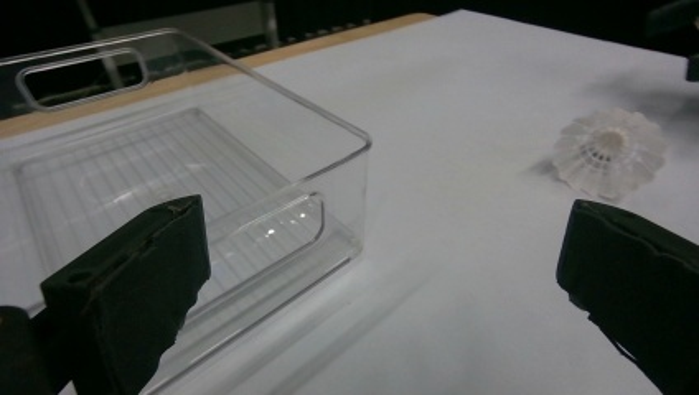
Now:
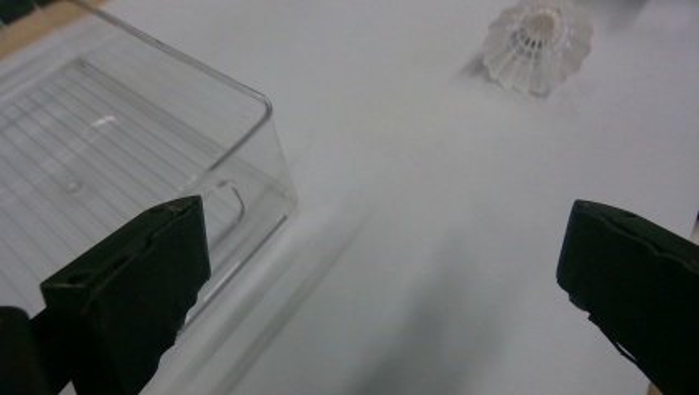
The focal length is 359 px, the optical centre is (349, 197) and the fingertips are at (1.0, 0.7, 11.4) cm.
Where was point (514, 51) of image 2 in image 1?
[582, 159]
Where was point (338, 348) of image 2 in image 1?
out of view
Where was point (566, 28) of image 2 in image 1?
[636, 145]
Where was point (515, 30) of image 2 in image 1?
[584, 142]
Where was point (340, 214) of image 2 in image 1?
[402, 268]
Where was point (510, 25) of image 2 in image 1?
[580, 135]
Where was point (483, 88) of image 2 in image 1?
[552, 185]
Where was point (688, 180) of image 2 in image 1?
out of view
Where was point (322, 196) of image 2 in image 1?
[387, 249]
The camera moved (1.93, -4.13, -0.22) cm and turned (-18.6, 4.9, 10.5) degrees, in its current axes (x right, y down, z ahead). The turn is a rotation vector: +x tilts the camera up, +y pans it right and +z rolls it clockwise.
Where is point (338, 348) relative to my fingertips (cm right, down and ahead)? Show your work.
Match in image 1: out of view, so can't triangulate
Depth by eye ~ 17.3 cm
Right of the camera = (x - centre x) * depth / focal length = (338 - 349) * 17.3 / 359 = -0.5 cm
Down from the camera = (y - centre y) * depth / focal length = (348 - 197) * 17.3 / 359 = 7.3 cm
Offset = (right, down, depth) - fingertips = (-0.5, 7.3, 17.3) - (1.0, 0.7, 11.4) = (-1.5, 6.6, 5.9) cm
Between the fingers? no
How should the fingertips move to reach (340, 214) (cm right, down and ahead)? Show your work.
Match in image 1: (402, 268)
Lens distortion: small
With the camera's turn undone = (402, 268) rotated by (18.6, -4.9, -10.5) degrees = (372, 143)
Shift in y = 143 - 214 = -71 px
Pixels from centre = 143 - 197 = -54 px
Depth = (focal length * move down - pixels from centre * move ahead) / shift = (359 * (-4.13) - (-54) * (-0.22)) / (-71) = (-1482.67 - 11.88) / (-71) = -1494.55 / (-71) = 21.1 cm
Right of the camera = (x - centre x) * depth / focal length = (340 - 349) * 21.1 / 359 = -0.5 cm
Down from the camera = (y - centre y) * depth / focal length = (214 - 197) * 21.1 / 359 = 1.0 cm
Offset = (right, down, depth) - fingertips = (-0.5, 1.0, 21.1) - (1.0, 0.7, 11.4) = (-1.5, 0.3, 9.7) cm
Between the fingers? no
